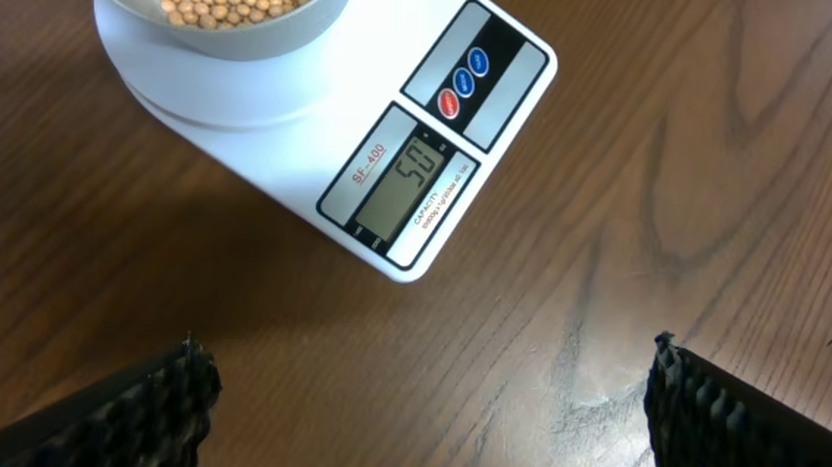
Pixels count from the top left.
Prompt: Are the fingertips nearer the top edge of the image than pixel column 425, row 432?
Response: Yes.

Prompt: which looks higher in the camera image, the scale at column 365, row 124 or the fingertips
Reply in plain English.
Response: In the camera image, the scale at column 365, row 124 appears higher than the fingertips.

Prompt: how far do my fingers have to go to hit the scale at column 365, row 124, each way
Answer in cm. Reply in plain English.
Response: Getting the fingertips onto the scale at column 365, row 124 requires moving 3.5 centimetres to the left, 0.4 centimetres up and 15.9 centimetres forward.

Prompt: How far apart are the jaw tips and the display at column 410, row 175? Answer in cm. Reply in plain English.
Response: The straight-line distance between the gripper tips and the display at column 410, row 175 is 15.0 centimetres.

